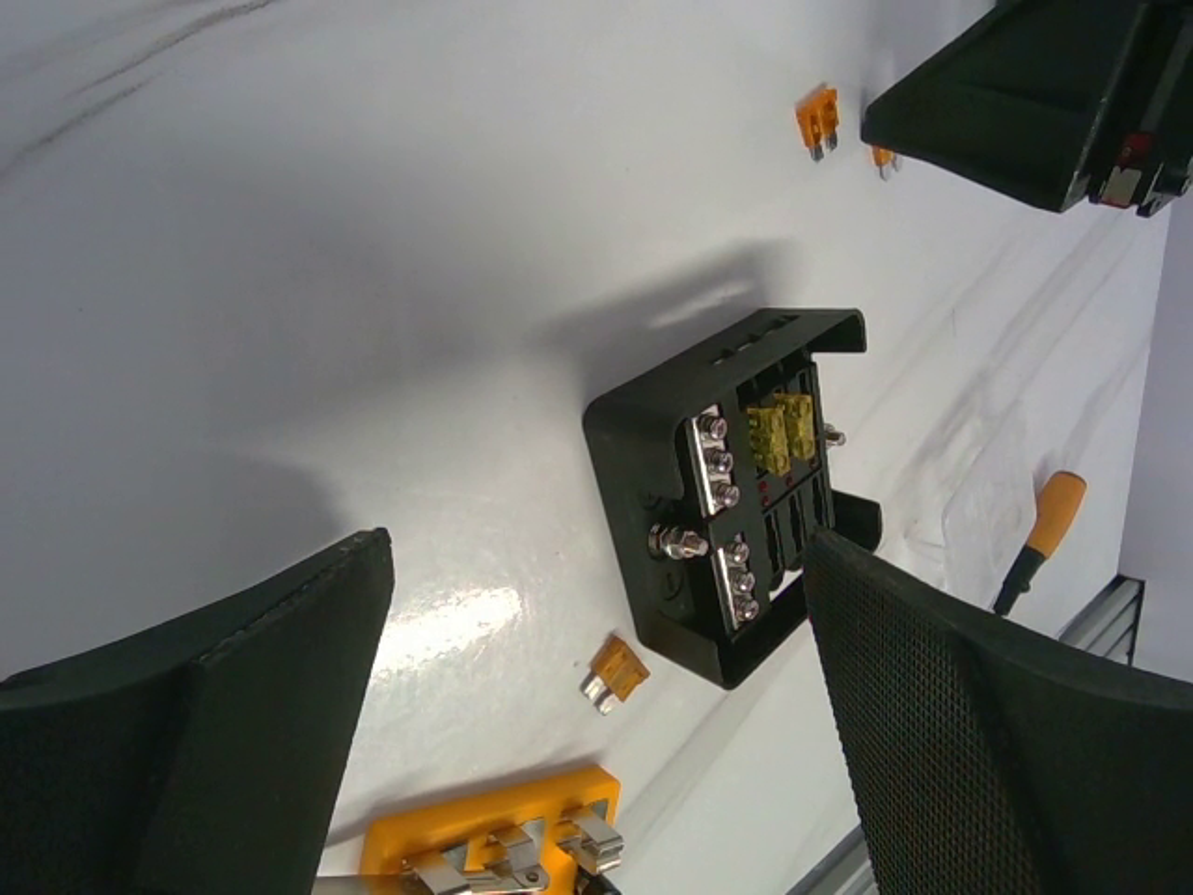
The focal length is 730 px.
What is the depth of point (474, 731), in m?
0.189
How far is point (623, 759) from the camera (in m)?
0.229
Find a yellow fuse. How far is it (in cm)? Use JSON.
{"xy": [768, 433], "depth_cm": 19.9}
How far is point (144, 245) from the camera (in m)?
0.124
